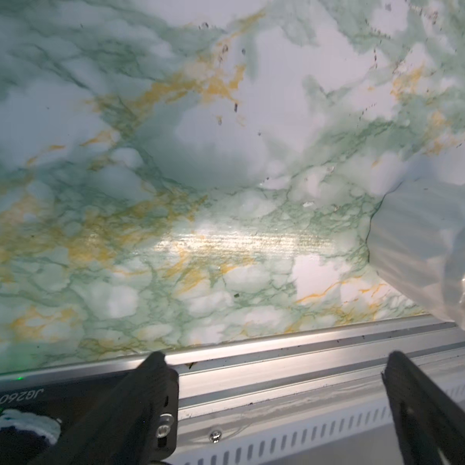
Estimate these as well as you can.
Q1. Is it false that the ribbed white pot near x=436, y=223 sits left of the photo's centre?
A1. yes

Q2. After exchanging the two side halves of this picture, would the left half contain the part of the ribbed white pot near x=436, y=223?
A2. yes

Q3. To centre the potted gypsophila near x=462, y=249 in view, should the wrist camera pan right or left?
A3. right

Q4. Would packing the potted gypsophila near x=462, y=249 away shrink the tally of items right of the gripper in the camera's view?
A4. yes

